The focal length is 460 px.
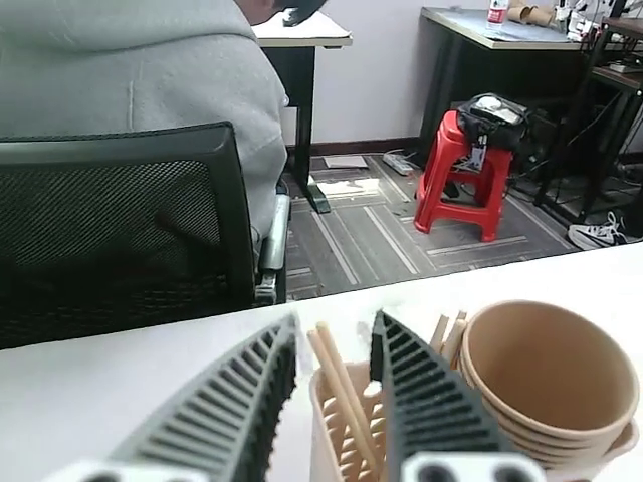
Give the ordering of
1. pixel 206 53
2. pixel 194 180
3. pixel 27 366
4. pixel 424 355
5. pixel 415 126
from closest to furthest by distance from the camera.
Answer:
pixel 424 355, pixel 27 366, pixel 194 180, pixel 206 53, pixel 415 126

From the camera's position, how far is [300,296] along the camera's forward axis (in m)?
1.59

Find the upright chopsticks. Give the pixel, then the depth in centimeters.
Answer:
[347, 403], 22.1 centimeters

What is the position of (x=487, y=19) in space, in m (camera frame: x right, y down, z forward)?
(0.899, -1.098, 2.333)

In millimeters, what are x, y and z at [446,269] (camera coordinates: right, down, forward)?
(521, 131, 1756)

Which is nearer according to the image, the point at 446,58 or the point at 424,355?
the point at 424,355

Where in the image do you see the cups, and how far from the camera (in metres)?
(548, 377), 0.262 metres

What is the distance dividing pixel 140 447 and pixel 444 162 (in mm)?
1979

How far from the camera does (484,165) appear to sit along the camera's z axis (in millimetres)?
1980

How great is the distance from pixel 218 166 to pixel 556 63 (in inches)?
102.63

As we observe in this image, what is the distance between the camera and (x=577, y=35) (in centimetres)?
221.6

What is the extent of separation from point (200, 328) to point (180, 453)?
0.36 meters

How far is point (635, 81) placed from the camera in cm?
183.6

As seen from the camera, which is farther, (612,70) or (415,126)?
(415,126)

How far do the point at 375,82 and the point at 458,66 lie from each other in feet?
1.47

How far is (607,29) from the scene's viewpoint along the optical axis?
76.17 inches

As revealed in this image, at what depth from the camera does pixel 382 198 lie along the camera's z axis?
213.0 cm

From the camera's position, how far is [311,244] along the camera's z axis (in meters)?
1.82

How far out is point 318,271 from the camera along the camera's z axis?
1692mm
